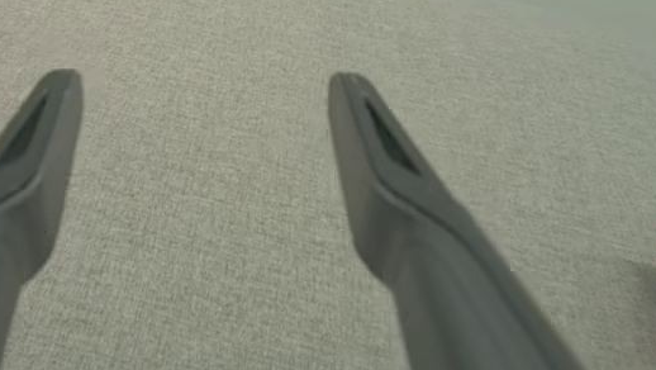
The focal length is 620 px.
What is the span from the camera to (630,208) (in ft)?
1.09

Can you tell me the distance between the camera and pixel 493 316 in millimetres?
74

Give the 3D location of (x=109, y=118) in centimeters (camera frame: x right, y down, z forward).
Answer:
(-9.9, -2.9, 27.3)

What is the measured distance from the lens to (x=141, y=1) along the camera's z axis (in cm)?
34.5

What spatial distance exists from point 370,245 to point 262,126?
8.36 inches

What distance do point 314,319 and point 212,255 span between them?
1.73 inches

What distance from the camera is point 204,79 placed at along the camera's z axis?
31.0 cm

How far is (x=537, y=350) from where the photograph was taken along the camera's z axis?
0.236 ft

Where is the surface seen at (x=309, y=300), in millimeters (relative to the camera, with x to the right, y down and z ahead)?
(-8, 42, 245)

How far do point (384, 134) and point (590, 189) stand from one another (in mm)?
264

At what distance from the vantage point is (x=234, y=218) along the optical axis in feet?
0.85

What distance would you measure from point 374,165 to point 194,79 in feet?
0.78

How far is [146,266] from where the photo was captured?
0.763 ft

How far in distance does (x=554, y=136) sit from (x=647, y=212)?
0.178 feet

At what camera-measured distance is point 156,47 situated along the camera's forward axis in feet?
1.04

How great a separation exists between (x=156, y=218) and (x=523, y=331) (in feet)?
0.64

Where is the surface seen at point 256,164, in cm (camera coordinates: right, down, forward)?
(-3.2, -0.9, 28.1)

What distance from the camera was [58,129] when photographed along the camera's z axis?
0.08 m

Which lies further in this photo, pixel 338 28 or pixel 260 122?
pixel 338 28

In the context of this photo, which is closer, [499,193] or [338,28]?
[499,193]
